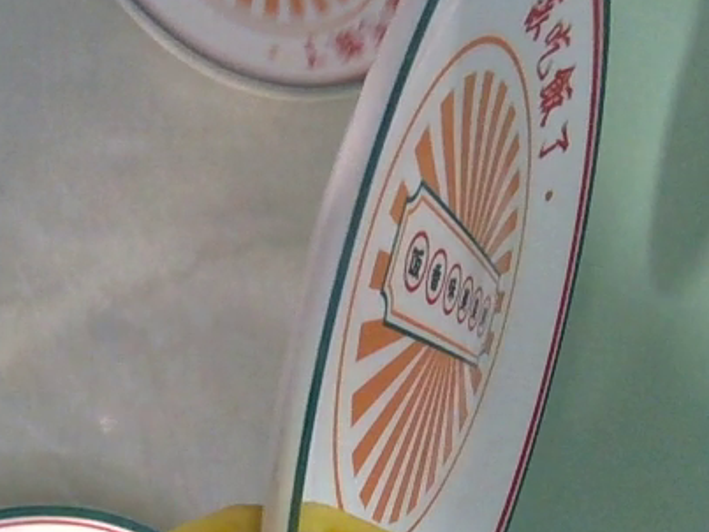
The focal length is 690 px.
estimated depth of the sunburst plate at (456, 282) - 16.1 cm
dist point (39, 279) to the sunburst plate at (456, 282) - 15.8 cm
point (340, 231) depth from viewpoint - 7.5 cm
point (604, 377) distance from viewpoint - 28.7 cm
